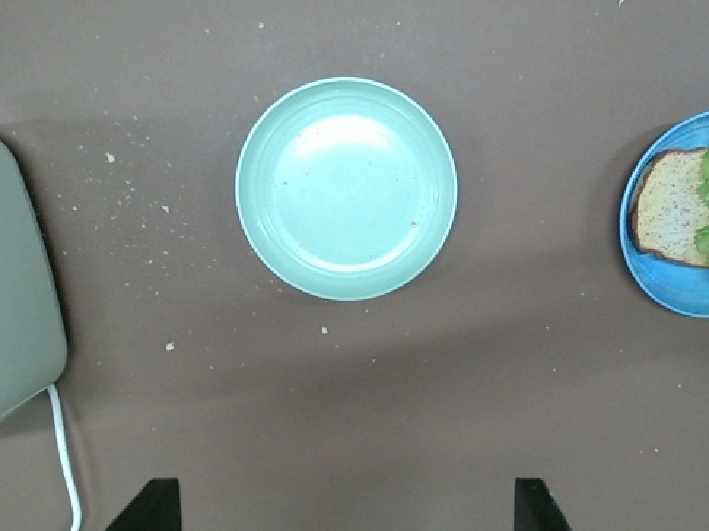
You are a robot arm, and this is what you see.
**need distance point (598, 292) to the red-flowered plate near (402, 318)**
not in this picture

**Estimate the distance from the camera to the mint plate.**
around 52.6 centimeters

